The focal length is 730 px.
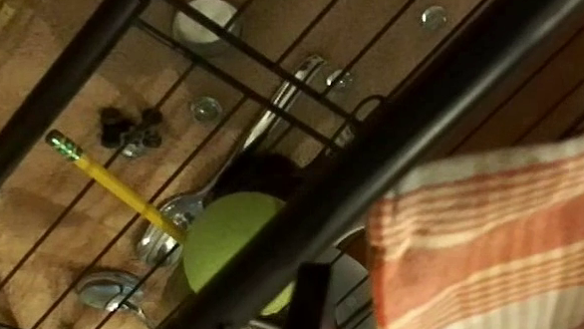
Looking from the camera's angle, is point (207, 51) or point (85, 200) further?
point (85, 200)

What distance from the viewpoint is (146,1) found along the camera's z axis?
0.304 meters

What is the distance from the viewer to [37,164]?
508 millimetres

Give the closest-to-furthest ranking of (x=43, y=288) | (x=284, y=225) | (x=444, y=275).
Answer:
(x=284, y=225) < (x=444, y=275) < (x=43, y=288)

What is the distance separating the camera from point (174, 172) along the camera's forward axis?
529 millimetres

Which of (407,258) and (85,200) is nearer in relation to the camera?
(407,258)

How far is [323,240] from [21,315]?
47.0 centimetres

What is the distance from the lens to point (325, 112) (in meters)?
0.521

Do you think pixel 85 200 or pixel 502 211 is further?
pixel 85 200

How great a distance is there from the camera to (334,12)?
478 mm

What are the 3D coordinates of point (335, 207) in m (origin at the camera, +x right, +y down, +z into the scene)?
(0.010, 0.010, 0.161)

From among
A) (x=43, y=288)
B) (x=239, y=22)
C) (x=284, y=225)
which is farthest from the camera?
(x=43, y=288)

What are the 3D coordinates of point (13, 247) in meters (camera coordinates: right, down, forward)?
(-0.191, 0.059, 0.532)

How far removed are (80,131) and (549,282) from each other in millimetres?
362

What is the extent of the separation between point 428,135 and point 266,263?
0.047 meters

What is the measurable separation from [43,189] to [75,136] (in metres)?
0.050

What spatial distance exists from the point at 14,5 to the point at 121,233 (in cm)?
18.1

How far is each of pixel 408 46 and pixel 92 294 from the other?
0.303 metres

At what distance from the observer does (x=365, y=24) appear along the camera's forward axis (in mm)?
489

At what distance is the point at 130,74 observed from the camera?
47.9 centimetres

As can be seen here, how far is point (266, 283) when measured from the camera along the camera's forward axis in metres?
0.169

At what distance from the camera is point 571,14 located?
14.2cm

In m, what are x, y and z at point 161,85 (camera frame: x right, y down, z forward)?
(-0.082, -0.050, 0.488)
